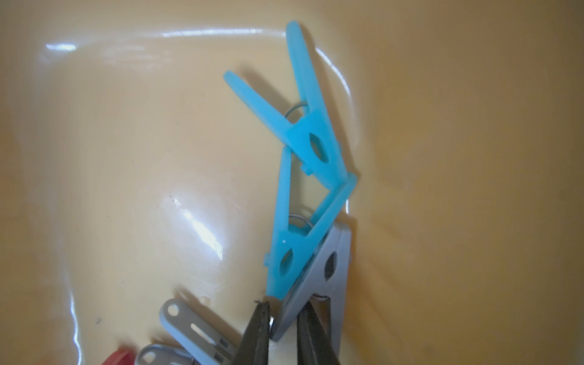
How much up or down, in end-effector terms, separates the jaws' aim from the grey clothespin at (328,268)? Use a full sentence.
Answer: Measured in the wrist cam image, the grey clothespin at (328,268)'s vertical distance from the end effector's aim line is 21 mm up.
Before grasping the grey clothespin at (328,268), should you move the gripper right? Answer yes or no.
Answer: yes
